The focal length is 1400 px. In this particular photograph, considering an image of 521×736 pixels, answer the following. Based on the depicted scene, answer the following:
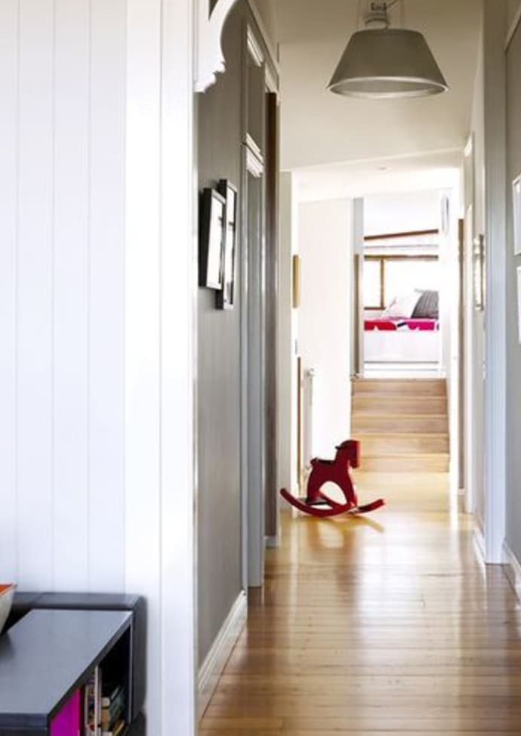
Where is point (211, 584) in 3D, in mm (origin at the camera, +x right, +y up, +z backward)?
(-170, -748, -4971)

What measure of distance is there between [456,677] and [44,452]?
77.0 inches

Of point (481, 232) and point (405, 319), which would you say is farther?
point (405, 319)

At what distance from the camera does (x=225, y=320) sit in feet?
17.6

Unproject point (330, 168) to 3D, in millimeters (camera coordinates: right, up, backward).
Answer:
(464, 1324, -9235)

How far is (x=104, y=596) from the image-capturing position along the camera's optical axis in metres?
3.81

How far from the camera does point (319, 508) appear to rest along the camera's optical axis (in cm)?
907

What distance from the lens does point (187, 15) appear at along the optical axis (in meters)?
3.80

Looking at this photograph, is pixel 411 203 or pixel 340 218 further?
pixel 411 203

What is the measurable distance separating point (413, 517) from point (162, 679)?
16.9 ft

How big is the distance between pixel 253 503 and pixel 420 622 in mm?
1085

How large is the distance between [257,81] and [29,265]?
3.00 meters

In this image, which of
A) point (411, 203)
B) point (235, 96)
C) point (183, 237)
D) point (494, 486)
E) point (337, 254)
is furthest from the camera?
point (411, 203)

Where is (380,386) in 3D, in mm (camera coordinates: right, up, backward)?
(1192, -179, -13872)

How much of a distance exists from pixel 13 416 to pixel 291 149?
215 inches

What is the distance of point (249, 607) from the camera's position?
6.33m

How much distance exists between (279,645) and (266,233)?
2.52 m

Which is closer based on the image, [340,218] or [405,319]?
[340,218]

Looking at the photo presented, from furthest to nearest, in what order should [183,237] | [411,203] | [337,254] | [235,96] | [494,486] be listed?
[411,203]
[337,254]
[494,486]
[235,96]
[183,237]

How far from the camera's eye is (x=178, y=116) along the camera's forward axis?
3.81 meters

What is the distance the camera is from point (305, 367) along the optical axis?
11.8 m

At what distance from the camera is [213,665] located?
4985mm

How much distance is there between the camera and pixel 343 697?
4.82 m
